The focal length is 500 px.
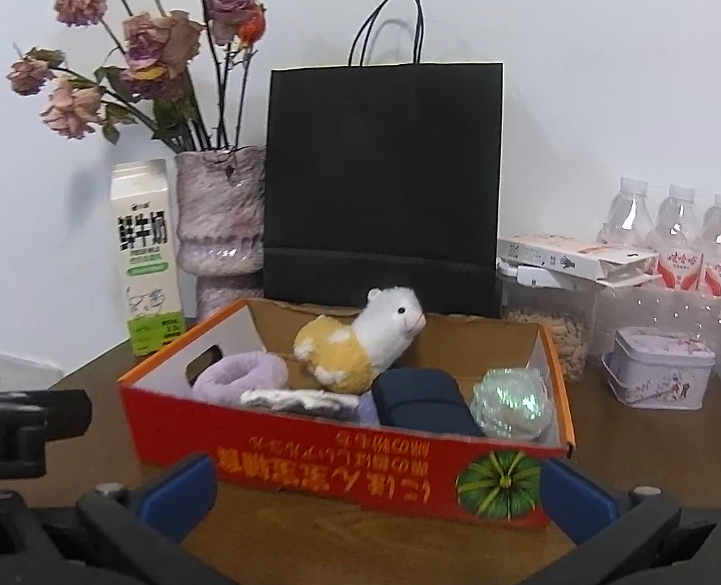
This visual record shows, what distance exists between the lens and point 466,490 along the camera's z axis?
0.29 metres

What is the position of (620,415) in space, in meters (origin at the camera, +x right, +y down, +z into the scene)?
(0.257, 0.117, 0.433)

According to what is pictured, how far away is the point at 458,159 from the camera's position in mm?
463

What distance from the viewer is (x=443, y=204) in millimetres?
481

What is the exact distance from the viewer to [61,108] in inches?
17.34

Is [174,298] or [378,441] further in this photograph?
[174,298]

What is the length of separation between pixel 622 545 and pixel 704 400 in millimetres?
522

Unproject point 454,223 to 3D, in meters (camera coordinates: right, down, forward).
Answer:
(0.092, -0.069, 0.481)

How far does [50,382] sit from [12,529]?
1.04 metres

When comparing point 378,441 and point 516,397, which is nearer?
point 378,441

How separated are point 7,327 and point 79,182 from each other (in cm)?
44.2

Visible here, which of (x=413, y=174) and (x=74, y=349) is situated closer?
(x=413, y=174)

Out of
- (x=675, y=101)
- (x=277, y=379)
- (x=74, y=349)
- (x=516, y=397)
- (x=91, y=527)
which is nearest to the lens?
(x=91, y=527)

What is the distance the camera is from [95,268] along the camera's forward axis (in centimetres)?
78.8

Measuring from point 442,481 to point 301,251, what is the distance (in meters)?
0.32

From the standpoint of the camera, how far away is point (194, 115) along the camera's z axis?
0.50m

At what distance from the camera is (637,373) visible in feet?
1.44

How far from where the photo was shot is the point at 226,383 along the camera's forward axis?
41.4 cm

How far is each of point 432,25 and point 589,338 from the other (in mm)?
411

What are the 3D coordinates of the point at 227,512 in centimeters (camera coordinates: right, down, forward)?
(-9.5, 15.2, 31.5)

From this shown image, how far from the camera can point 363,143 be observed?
1.623 feet

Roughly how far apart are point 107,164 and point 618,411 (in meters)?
0.80

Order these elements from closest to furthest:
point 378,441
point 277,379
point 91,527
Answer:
point 91,527, point 378,441, point 277,379
